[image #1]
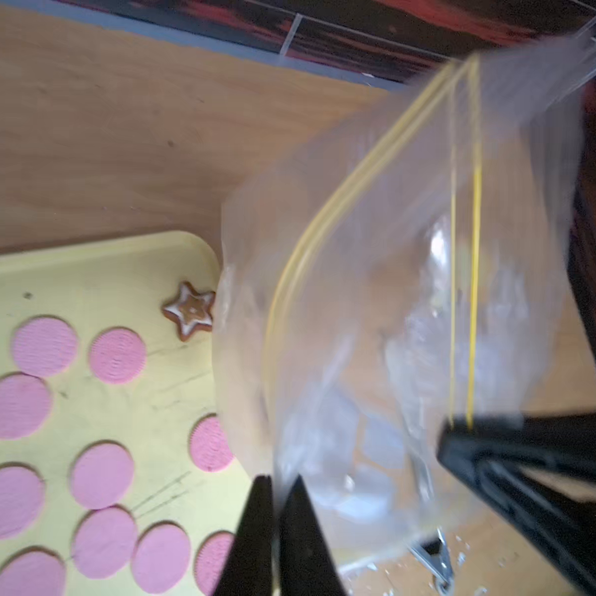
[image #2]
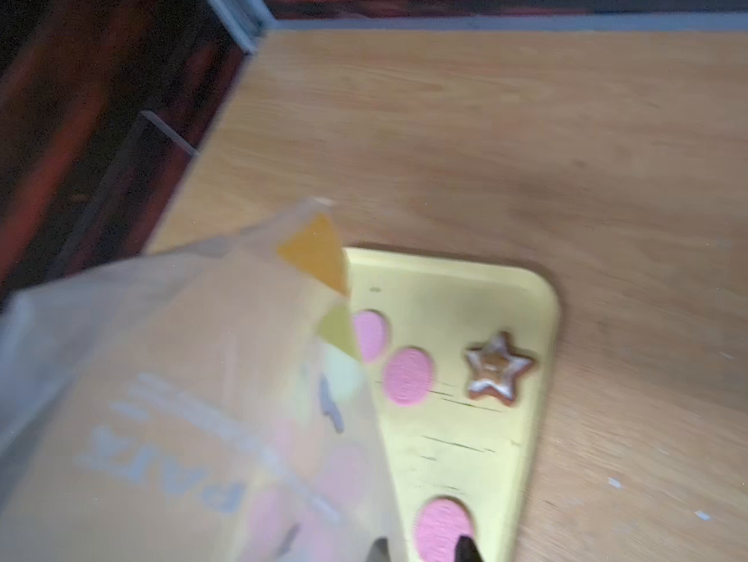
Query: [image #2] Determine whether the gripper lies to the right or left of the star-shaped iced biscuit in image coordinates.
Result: left
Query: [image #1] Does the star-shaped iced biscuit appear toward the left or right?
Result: left
